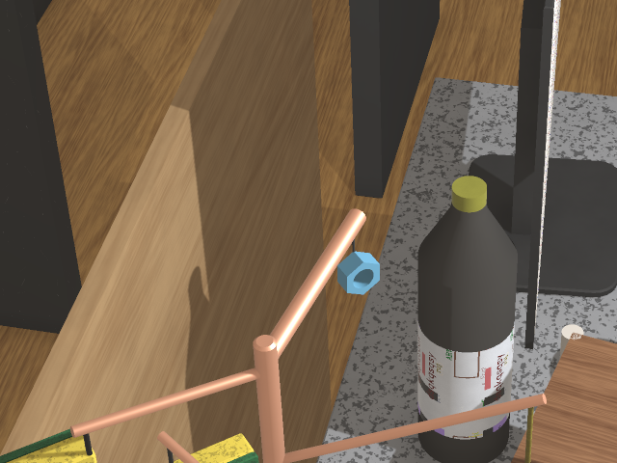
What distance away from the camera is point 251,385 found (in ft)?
6.783

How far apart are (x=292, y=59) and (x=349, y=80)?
4.832ft

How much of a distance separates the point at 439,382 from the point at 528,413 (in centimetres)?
51.3

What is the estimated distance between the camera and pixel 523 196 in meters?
1.873

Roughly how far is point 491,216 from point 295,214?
2.264 feet

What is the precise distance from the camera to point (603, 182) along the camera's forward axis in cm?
196.8

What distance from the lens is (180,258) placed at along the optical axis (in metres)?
1.703

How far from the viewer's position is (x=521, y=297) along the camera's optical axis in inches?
72.78

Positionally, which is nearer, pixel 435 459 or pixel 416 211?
pixel 435 459

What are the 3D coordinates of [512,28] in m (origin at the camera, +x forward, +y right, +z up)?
(3.647, 0.423, 0.421)

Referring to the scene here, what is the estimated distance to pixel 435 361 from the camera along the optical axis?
1.597 metres

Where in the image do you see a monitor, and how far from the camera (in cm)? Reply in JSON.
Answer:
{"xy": [569, 190], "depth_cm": 196.0}

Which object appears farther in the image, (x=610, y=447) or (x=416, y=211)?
(x=416, y=211)

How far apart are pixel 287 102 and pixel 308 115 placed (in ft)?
0.398

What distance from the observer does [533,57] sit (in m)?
1.753

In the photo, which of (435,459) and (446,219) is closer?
(446,219)

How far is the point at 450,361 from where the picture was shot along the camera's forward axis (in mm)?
1585

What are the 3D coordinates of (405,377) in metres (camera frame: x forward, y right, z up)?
(1.768, 0.097, -0.147)

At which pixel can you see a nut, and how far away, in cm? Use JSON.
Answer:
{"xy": [358, 272], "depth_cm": 119.2}
